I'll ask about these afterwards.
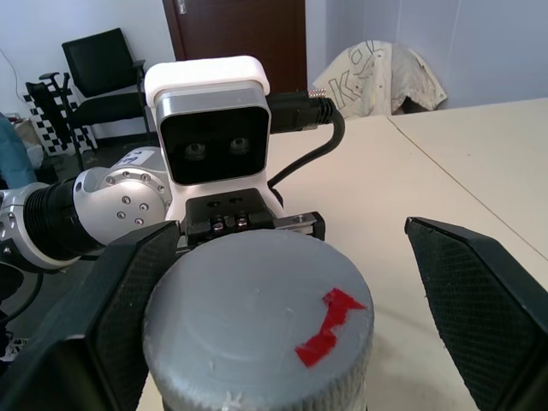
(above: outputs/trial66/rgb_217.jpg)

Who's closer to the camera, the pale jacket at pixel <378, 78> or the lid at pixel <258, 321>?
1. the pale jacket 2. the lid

2.

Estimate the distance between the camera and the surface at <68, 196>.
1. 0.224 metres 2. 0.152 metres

1.

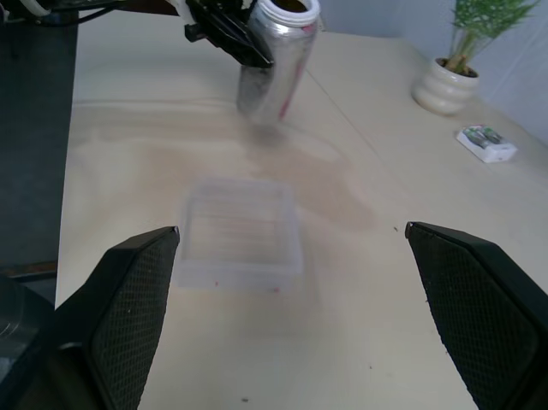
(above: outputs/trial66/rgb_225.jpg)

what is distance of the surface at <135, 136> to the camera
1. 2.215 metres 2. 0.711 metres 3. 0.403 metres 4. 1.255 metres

3.

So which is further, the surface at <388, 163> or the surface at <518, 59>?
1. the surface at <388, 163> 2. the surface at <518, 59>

2.

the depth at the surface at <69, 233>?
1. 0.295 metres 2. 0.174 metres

1.

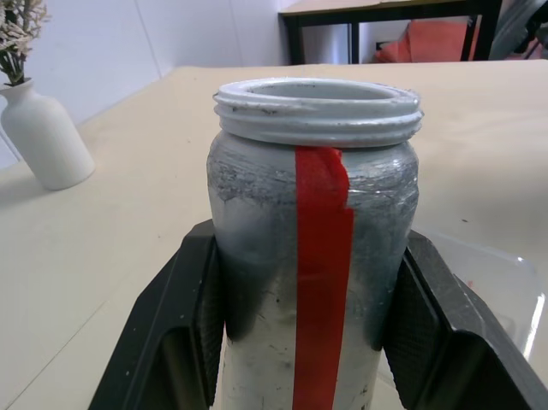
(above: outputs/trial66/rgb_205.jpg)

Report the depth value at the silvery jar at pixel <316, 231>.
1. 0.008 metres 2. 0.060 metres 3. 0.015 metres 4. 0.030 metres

2.

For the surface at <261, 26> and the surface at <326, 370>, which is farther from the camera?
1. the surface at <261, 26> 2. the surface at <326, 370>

1.

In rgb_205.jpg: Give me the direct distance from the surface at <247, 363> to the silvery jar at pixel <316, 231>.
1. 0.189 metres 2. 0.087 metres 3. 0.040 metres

3.

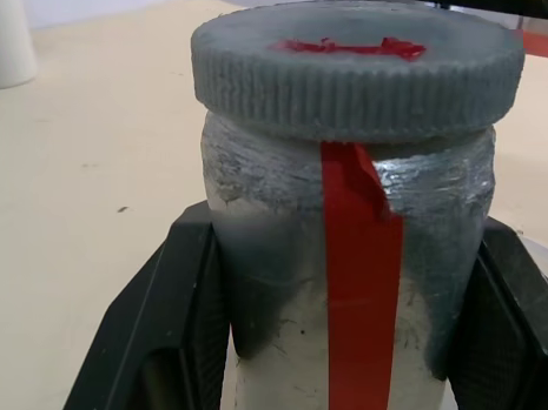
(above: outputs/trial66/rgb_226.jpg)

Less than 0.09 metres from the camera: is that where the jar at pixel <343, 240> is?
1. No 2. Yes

2.

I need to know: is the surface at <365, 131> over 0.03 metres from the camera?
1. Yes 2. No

1.

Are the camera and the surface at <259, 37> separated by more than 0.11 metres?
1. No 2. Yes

1.

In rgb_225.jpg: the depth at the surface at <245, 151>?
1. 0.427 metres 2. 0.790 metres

1.

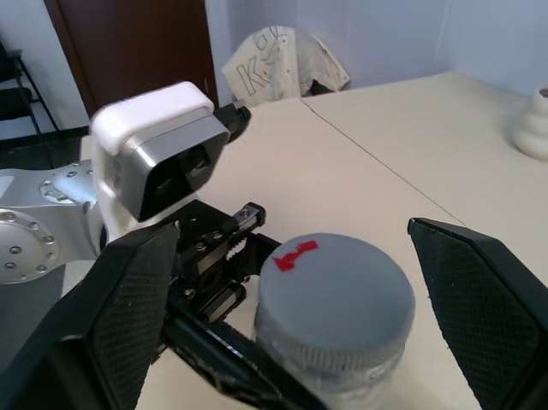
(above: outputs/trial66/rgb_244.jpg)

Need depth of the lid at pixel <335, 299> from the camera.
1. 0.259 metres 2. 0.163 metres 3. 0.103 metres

3.

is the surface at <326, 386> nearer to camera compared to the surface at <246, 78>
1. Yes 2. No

1.

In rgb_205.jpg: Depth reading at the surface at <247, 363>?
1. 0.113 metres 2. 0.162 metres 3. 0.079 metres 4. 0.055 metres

3.

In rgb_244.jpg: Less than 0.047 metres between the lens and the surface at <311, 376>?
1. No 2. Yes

1.

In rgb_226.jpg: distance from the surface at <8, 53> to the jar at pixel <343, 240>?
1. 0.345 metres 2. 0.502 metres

2.

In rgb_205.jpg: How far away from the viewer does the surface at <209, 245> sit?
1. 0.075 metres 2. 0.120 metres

1.

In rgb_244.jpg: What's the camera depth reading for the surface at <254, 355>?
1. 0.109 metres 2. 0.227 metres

1.

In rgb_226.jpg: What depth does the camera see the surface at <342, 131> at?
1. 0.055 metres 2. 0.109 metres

1.

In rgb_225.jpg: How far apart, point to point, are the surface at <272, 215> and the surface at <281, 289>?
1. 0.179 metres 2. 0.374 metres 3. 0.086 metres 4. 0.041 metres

3.

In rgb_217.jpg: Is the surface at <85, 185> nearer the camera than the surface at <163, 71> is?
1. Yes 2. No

2.

